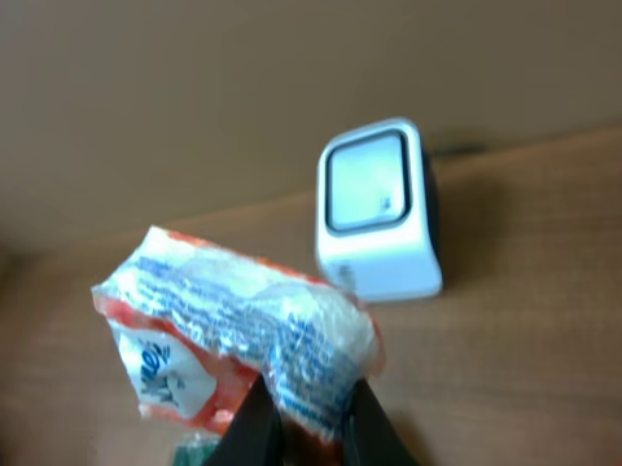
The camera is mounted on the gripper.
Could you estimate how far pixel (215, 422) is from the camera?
Approx. 0.105 m
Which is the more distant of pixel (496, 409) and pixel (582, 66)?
Pixel (582, 66)
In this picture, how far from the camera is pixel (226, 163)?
Approx. 0.483 m
